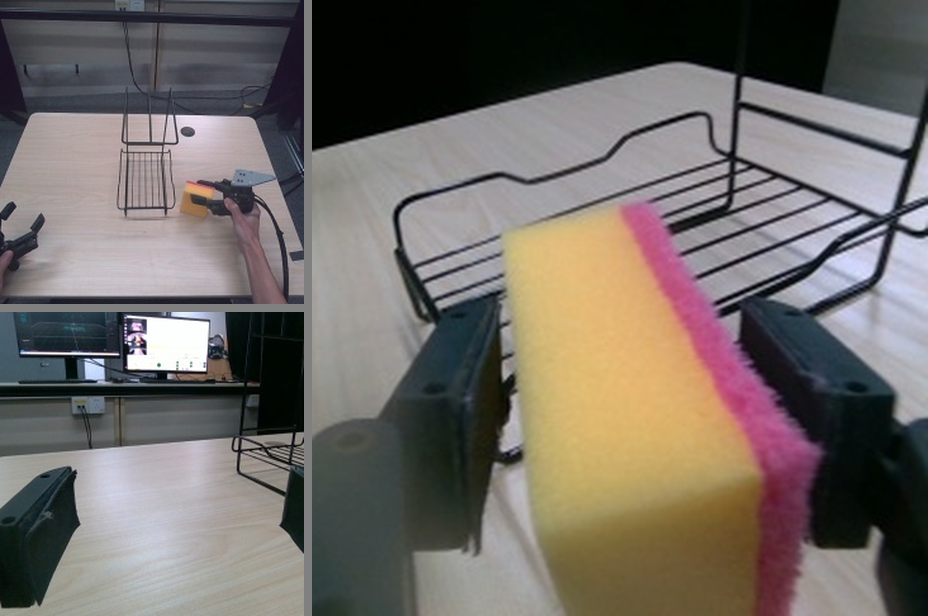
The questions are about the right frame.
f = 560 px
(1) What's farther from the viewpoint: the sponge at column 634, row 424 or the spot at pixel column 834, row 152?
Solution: the spot at pixel column 834, row 152
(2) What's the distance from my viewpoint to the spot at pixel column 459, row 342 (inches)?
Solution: 3 inches
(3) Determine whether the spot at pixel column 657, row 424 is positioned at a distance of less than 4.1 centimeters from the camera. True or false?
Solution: false
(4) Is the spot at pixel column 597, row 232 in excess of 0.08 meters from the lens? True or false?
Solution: true
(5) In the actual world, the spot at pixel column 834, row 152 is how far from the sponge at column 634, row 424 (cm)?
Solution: 38 centimeters
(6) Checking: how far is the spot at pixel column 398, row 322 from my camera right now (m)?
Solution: 0.27 meters
